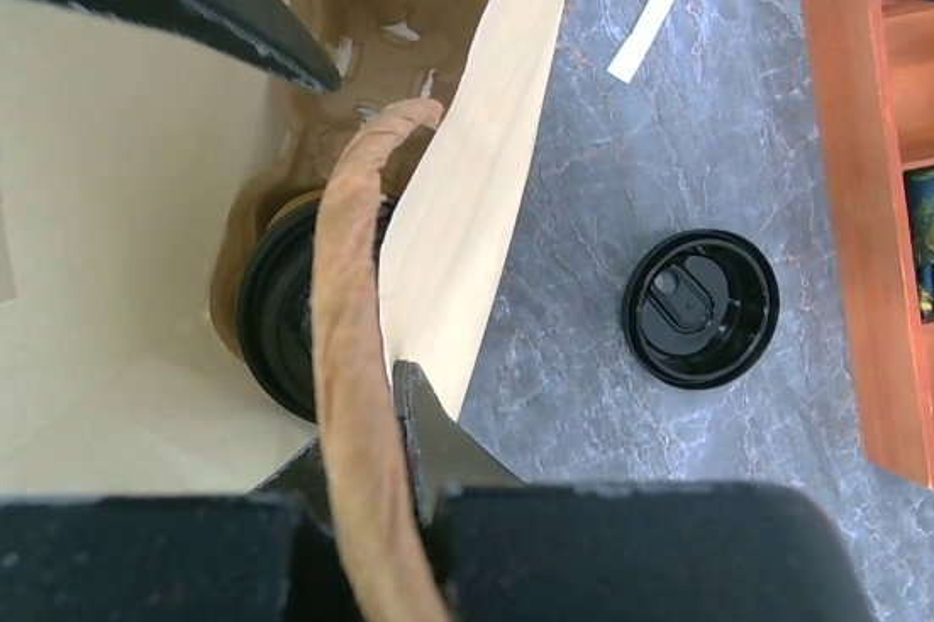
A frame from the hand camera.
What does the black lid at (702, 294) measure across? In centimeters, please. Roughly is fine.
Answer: 9 cm
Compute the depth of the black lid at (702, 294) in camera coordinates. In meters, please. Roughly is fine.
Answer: 0.38 m
